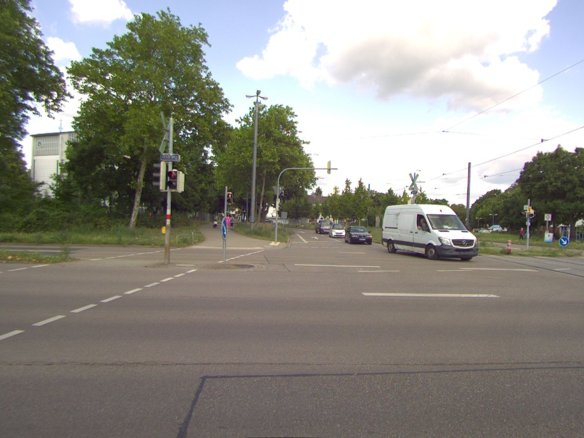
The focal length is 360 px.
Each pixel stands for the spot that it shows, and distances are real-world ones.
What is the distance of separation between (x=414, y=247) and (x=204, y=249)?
9942 mm

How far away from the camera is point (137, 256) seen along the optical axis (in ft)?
40.5

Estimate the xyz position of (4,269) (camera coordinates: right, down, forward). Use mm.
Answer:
(-6911, 1155, 8486)

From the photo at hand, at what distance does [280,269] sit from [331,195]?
48923mm

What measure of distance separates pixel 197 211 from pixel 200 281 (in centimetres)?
4123

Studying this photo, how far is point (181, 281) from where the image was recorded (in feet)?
26.0

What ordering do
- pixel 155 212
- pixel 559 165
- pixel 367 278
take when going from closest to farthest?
pixel 367 278 < pixel 155 212 < pixel 559 165

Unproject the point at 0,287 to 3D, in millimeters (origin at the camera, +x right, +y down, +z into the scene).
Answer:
(-5548, 1248, 6717)

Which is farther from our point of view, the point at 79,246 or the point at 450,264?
the point at 79,246

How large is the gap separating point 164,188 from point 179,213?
84.5 feet

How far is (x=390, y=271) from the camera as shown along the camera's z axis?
10.7 meters

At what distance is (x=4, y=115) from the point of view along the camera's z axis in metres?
24.4

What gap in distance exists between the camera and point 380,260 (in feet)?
44.8

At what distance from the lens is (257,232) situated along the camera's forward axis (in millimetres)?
29626

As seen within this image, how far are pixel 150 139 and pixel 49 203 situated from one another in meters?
14.2

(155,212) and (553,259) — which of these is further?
(155,212)

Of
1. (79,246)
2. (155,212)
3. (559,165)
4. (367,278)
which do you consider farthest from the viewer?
(559,165)

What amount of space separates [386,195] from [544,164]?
2147cm

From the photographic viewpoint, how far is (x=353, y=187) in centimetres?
4475

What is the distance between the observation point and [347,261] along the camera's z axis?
12880 millimetres

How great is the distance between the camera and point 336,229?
39.7m

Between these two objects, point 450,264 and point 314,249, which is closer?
point 450,264

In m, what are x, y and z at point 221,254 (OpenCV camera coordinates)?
(-2.70, 1.31, 13.71)
